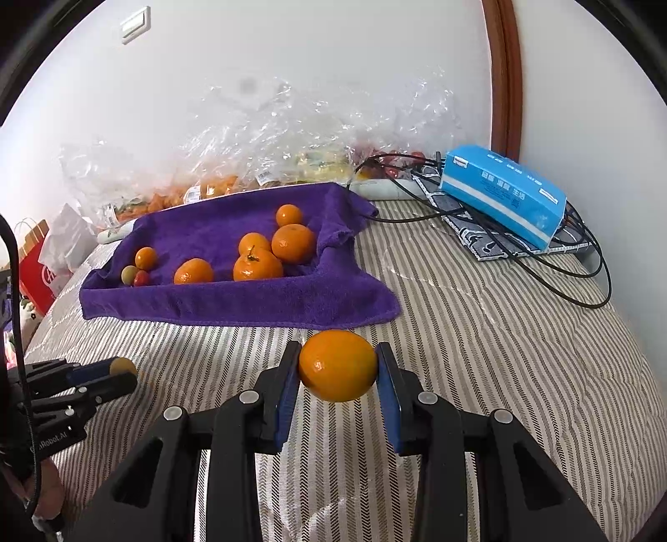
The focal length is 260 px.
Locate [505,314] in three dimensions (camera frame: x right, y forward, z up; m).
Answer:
(0.141, 0.184, -0.026)

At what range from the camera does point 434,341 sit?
175 mm

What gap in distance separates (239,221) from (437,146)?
0.39 metres

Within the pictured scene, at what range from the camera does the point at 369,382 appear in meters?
0.10

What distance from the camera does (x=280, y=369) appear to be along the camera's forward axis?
95 mm

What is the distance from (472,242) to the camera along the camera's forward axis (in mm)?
242

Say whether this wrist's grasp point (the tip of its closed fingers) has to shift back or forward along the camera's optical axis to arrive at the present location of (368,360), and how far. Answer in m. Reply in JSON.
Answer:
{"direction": "back", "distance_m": 0.025}

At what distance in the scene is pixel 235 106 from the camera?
1.238 ft

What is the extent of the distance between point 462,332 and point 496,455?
0.14m

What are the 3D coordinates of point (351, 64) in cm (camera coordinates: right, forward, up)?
(2.5, 35.9, 41.8)

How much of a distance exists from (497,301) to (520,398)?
9.2 centimetres

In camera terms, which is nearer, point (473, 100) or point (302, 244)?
point (302, 244)

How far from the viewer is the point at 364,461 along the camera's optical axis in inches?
4.61

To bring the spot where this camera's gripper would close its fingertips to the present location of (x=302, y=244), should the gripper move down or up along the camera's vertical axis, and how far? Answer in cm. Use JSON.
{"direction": "up", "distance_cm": 7.1}

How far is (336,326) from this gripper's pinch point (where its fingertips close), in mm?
62

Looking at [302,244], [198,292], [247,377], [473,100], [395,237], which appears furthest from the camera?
[473,100]

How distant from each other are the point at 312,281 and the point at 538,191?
0.26m

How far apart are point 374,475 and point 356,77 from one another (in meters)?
0.57

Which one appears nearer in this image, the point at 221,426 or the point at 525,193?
the point at 221,426

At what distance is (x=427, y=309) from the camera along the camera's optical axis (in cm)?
19.9

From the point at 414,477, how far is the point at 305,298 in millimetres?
139

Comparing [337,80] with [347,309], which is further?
[337,80]

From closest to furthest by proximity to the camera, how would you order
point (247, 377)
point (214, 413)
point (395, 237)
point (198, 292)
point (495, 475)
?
point (495, 475), point (214, 413), point (247, 377), point (198, 292), point (395, 237)

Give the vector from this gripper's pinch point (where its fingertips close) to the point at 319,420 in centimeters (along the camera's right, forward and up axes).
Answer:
(-1.3, 1.1, -4.6)

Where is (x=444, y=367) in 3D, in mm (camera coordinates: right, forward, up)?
(72, 158, -57)

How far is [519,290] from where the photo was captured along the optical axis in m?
0.20

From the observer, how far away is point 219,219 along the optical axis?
1.147ft
